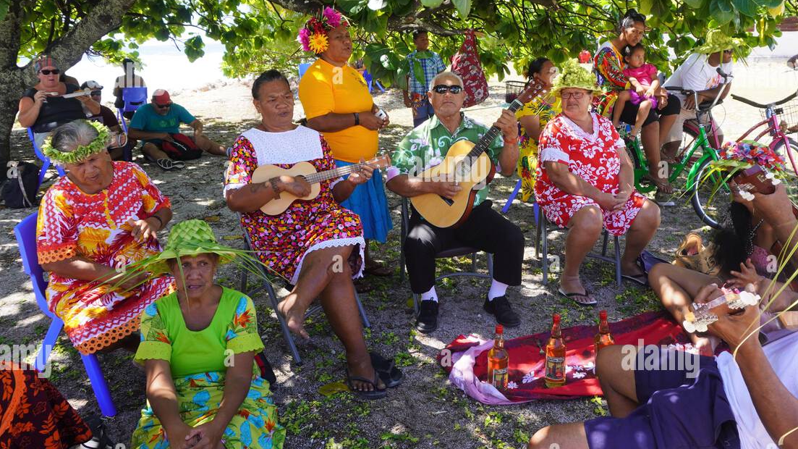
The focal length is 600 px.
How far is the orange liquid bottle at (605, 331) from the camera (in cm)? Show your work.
Opposite edges: (602, 309), (602, 348)
Real size ~ 23.6 cm
Size in the image = 348 - 309 = 39 px
Distance = focal length * real size / size in the image = 600 * 23.6 / 39 = 363.1 cm
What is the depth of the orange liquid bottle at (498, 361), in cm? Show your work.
Opposite edges: (498, 324), (498, 389)
Real size ~ 37.1 cm
Size in the image = 389 - 324 = 65 px
Distance = focal length * real size / size in the image = 600 * 37.1 / 65 = 342.5 cm
